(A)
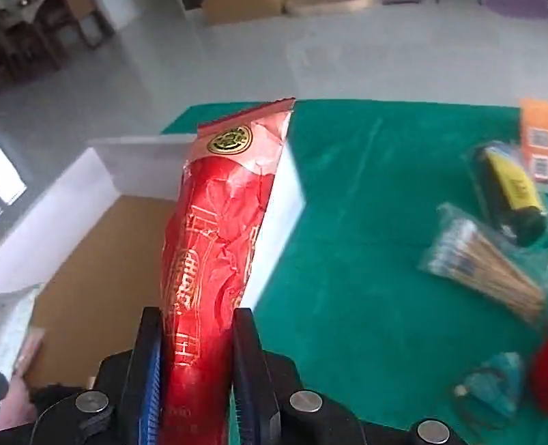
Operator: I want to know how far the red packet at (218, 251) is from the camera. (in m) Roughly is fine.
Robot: 0.11m.
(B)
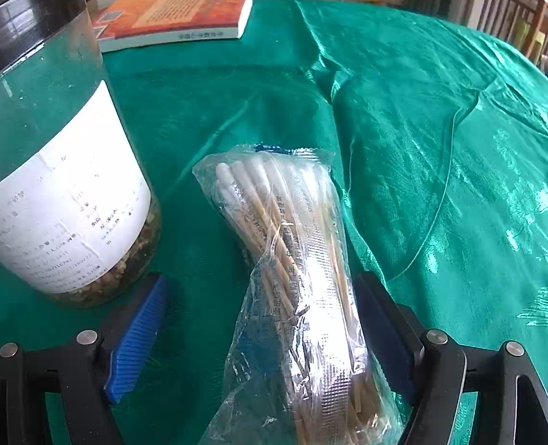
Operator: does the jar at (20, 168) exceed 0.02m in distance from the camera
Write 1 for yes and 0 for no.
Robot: 1
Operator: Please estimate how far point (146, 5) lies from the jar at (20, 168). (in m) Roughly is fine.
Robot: 0.37m.
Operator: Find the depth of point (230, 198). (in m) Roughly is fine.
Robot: 0.11m.
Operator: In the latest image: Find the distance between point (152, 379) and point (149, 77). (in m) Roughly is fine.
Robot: 0.23m.
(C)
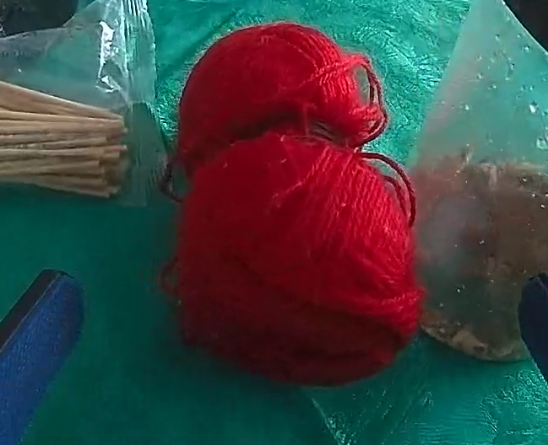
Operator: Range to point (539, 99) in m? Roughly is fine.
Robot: 0.09m.
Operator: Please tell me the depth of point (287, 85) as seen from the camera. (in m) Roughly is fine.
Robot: 0.14m.
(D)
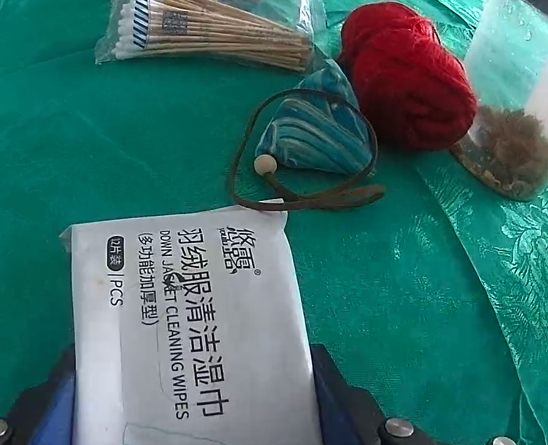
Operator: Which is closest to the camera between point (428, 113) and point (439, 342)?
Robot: Point (439, 342).
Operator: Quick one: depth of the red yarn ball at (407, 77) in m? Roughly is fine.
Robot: 0.16m.
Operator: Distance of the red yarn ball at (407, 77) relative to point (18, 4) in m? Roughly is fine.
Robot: 0.36m.
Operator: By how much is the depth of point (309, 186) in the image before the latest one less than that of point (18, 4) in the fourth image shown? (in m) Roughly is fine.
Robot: 0.16m.
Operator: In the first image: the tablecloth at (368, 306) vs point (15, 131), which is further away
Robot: Point (15, 131).
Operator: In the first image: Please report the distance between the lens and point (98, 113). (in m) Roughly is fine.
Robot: 2.44m.
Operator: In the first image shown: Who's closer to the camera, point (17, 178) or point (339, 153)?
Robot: Point (339, 153).
